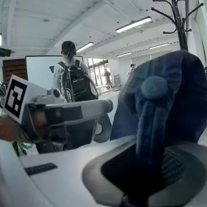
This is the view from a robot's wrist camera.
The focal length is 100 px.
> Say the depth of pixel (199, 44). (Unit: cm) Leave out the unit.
157.5
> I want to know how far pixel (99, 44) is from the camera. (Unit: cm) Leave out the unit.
426.3
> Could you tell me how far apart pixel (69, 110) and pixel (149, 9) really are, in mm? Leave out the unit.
3300
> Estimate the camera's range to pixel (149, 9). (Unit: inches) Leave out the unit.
72.2
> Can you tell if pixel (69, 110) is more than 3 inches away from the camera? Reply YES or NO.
YES.
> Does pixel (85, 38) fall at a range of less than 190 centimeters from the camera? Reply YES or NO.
NO.
